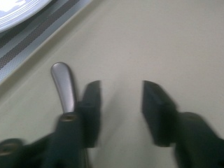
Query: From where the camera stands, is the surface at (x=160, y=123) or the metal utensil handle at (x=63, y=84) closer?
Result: surface at (x=160, y=123)
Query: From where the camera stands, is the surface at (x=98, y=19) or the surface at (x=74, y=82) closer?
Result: surface at (x=74, y=82)
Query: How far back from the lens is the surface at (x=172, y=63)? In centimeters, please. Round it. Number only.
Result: 15
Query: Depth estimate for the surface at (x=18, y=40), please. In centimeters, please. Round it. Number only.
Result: 16
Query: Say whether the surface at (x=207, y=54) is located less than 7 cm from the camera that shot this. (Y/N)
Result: N
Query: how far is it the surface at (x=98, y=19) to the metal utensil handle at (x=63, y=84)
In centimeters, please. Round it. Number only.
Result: 9
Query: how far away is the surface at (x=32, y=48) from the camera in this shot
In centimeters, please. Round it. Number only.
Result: 16
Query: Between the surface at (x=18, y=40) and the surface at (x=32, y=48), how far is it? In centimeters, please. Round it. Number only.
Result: 2
